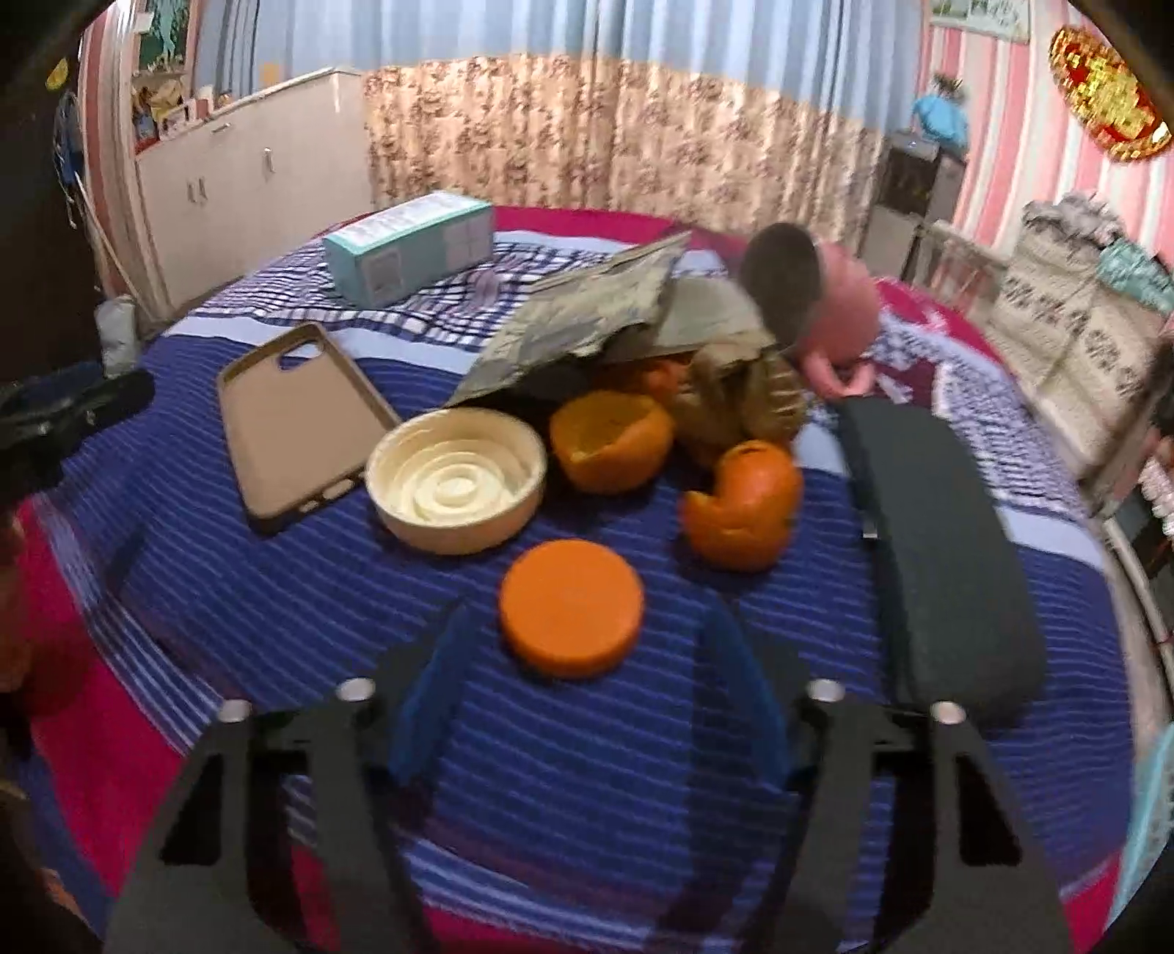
If I poke the right side of the cream lid at (456,489), as seen in the image, does it move closer to the orange peels at (742,507)?
No.
Cropping away the upper part of the picture bit by bit, which of the crumpled wrapper at (580,323) or the cream lid at (456,489) is the last to remain?
The cream lid.
If the gripper drifted off the orange peels at (742,507) and ended up over the cream lid at (456,489), which way did it drift, right or left?
Left.
Which of the crumpled wrapper at (580,323) or the orange peels at (742,507) would a wiper moving downward from the image's top border reach sooner?
The crumpled wrapper.
